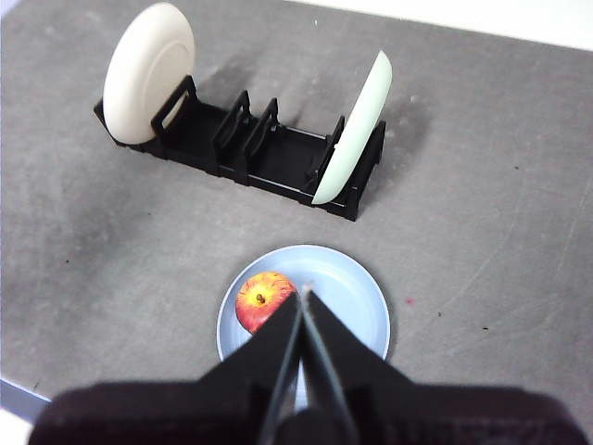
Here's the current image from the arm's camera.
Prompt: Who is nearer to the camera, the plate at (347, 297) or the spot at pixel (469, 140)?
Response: the plate at (347, 297)

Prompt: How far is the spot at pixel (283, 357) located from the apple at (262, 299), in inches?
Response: ~15.1 inches

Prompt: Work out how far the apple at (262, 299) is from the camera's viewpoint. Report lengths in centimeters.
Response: ~46.6 centimeters

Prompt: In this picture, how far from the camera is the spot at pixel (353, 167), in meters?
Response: ~0.458 meters

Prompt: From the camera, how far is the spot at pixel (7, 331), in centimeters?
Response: ~52.2 centimeters

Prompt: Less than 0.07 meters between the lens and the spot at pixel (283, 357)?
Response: no

